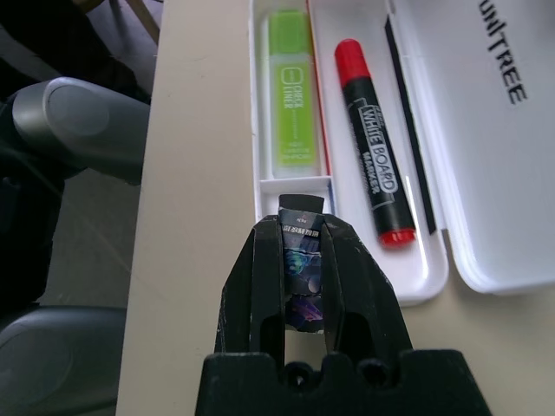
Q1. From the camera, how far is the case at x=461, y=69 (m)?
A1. 0.161 meters

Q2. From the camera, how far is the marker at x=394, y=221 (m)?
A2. 0.160 meters

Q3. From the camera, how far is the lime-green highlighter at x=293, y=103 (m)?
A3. 0.188 meters

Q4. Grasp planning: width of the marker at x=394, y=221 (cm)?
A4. 1.6 centimeters

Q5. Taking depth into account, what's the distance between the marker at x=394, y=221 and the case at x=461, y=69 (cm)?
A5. 7.9 centimeters

